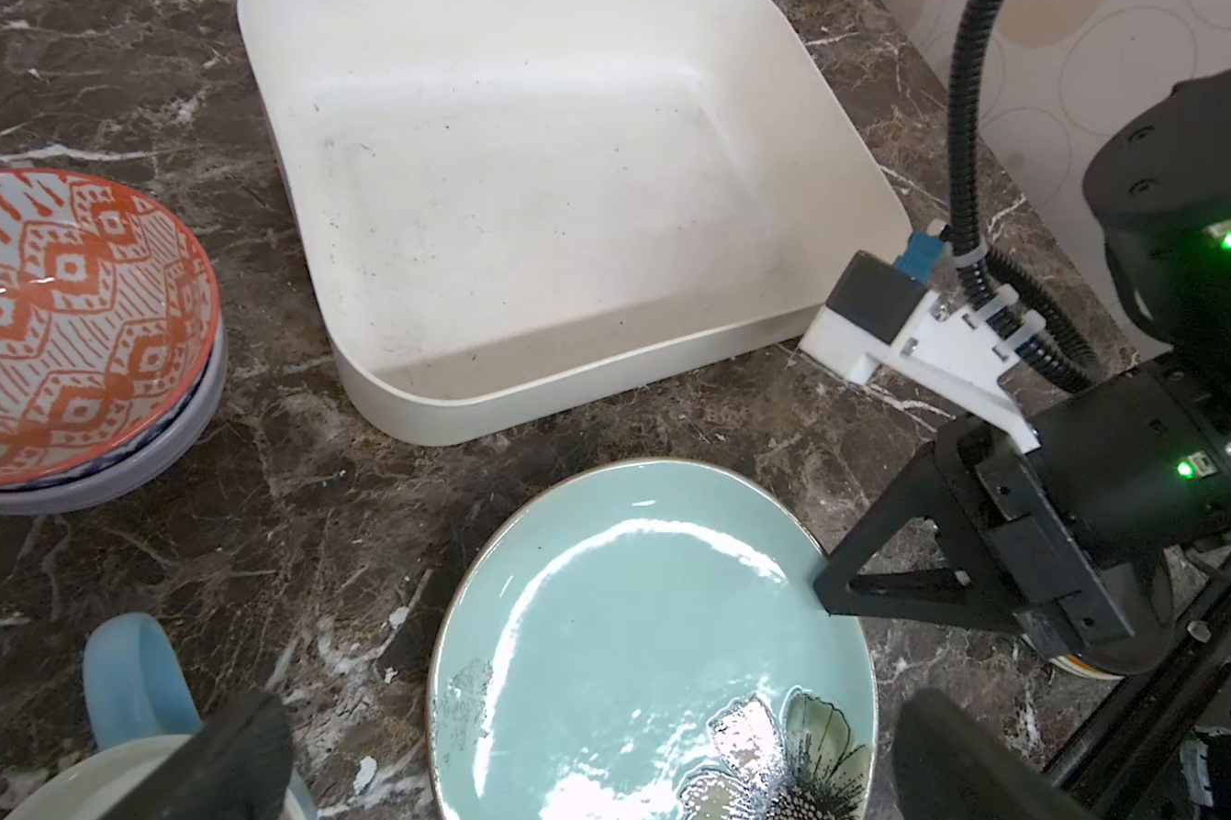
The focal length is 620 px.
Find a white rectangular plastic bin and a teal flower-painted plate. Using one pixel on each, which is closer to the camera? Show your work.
White rectangular plastic bin: at (587, 188), depth ~ 42.3 cm
Teal flower-painted plate: at (654, 708), depth ~ 29.0 cm
Depths: 29.0 < 42.3
Answer: teal flower-painted plate
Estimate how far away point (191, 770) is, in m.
0.07
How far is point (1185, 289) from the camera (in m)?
0.18
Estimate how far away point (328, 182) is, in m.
0.36
